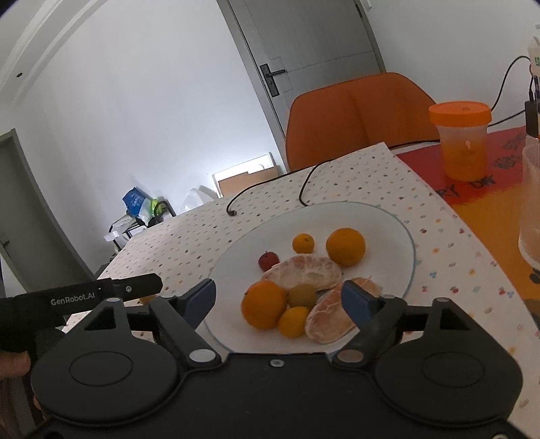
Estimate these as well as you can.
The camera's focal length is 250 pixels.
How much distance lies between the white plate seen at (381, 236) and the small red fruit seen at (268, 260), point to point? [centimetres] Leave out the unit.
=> 12.4
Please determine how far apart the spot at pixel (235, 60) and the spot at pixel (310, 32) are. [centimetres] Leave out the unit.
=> 53.7
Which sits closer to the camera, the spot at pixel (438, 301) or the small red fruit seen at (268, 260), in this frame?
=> spot at pixel (438, 301)
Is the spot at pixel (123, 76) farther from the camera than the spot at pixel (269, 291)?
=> yes
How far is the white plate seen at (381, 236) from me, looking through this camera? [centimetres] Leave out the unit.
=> 23.6
